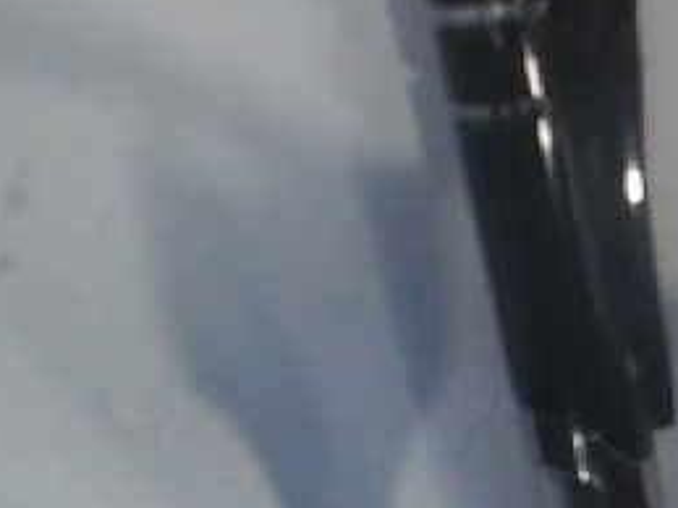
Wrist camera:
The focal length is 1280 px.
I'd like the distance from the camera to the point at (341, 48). Estimated at 0.108 m.
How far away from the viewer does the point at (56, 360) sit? Close to 0.119 m.
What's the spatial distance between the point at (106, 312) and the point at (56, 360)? Roughly 0.006 m.
